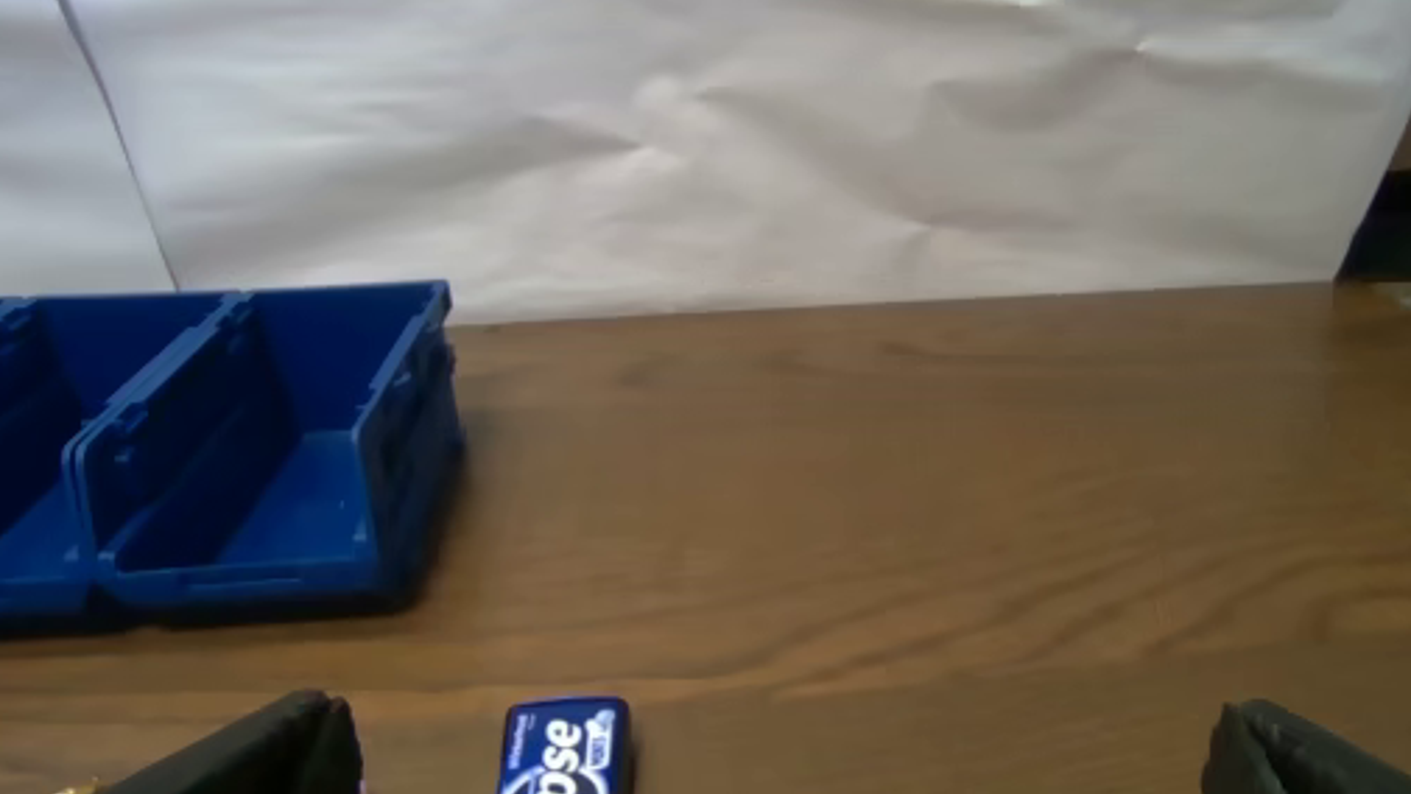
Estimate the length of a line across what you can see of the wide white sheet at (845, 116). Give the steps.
True size ≈ 79.8 cm
Edge pixels: (121, 116), (1409, 116)
Apparent size = 1409 - 121 = 1288 px
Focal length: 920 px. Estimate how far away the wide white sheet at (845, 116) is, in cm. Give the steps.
Depth = focal length · true size / apparent size = 920 · 79.8 / 1288 = 57.0 cm
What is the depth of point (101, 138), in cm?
51.3
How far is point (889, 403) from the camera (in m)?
0.516
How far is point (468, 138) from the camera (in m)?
0.542
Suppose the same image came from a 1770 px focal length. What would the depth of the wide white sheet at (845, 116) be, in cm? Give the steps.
Depth = focal length · true size / apparent size = 1770 · 79.8 / 1288 = 109.7 cm
